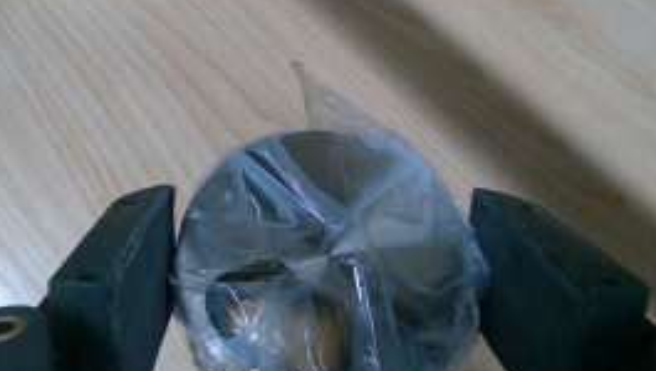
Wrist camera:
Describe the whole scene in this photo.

A round object wrapped in crinkled clear plastic sits between two dark gripper fingers. Something brownish-yellow shows through the plastic near the bottom. Behind it is a pale surface with a wood-grain pattern, crossed by a darker band at the upper right.

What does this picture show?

It shows a round, plastic-wrapped object between two dark gripper fingers, over a light wood-grain surface.

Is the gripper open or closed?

The fingers are apart, with a round plastic-wrapped object between them.

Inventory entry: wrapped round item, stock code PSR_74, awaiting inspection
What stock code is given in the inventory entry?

PSR_74

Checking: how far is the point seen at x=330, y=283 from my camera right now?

77 millimeters

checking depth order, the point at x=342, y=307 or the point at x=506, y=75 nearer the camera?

The point at x=342, y=307

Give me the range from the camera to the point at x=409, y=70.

253 millimeters

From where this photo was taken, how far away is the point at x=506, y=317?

88 millimeters

